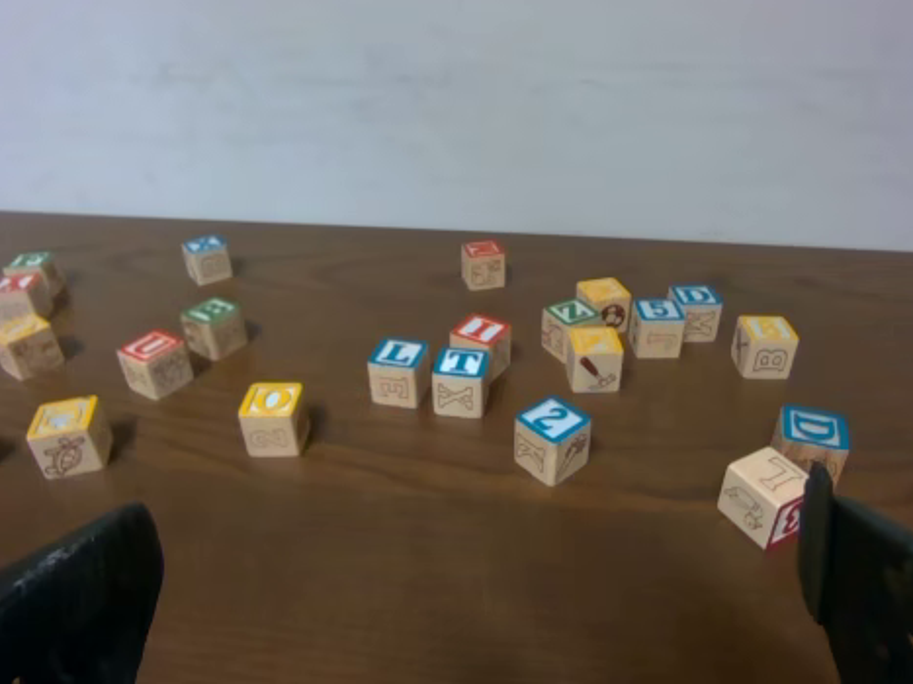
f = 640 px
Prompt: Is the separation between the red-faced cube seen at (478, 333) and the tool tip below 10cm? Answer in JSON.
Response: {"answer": false}

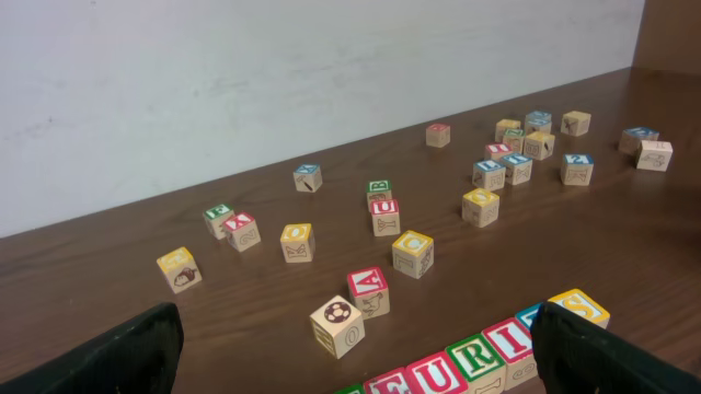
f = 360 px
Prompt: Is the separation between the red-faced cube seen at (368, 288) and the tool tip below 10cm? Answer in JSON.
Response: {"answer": false}

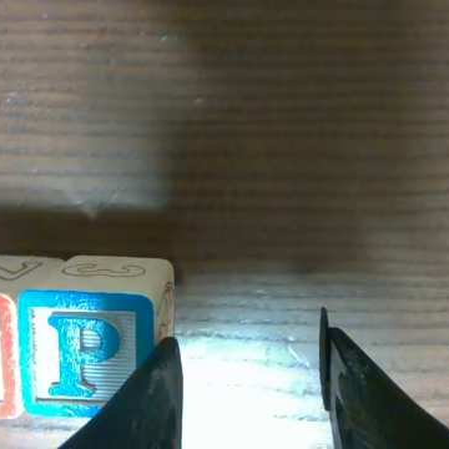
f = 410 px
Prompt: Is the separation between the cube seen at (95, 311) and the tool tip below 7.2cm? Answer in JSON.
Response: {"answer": true}

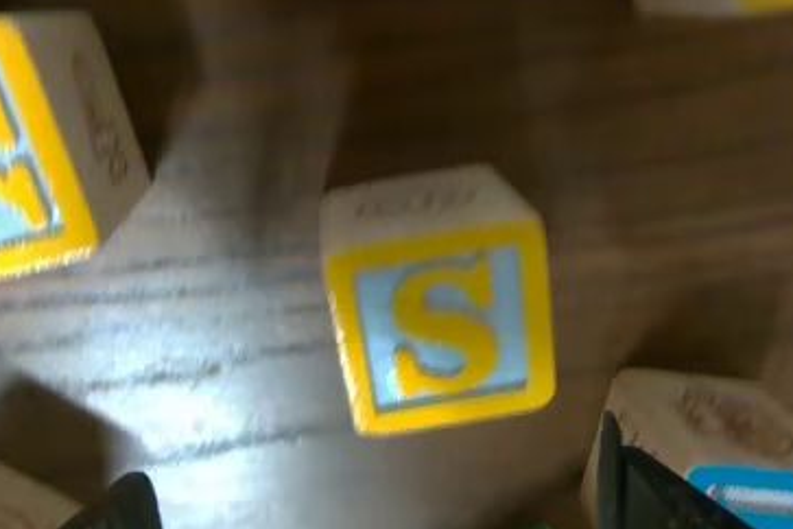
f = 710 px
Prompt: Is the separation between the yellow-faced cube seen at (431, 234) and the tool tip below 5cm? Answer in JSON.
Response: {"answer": true}

